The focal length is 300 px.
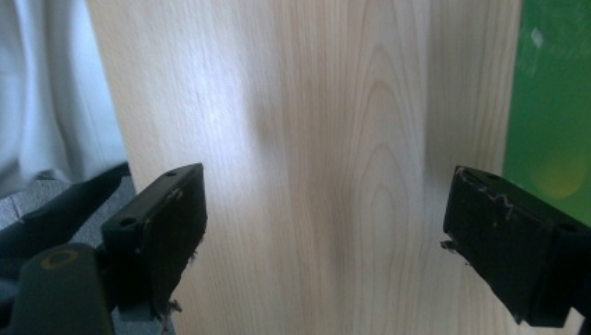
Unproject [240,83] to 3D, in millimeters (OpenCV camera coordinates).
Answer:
(-25, -39, 141)

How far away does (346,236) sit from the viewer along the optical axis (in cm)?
16.5

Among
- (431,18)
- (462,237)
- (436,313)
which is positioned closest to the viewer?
(462,237)

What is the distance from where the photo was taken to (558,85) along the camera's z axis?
13.7cm

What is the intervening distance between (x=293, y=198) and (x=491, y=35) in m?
0.118

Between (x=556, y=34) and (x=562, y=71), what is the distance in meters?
0.017

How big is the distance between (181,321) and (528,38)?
236 millimetres

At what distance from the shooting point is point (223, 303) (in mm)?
181

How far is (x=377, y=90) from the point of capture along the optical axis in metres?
0.141

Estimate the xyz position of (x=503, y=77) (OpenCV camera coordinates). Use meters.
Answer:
(0.096, -0.041, 0.138)

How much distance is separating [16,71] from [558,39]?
0.263m

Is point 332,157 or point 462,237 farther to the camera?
point 332,157

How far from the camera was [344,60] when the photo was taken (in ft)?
0.451

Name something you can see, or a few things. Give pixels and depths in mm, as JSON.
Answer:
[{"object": "carton", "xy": [551, 105], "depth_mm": 140}]

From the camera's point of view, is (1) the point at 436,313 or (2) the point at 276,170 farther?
(1) the point at 436,313

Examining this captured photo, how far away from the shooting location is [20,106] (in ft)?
0.558

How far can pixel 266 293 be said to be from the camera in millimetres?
178

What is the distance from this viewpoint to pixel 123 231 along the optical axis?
61mm
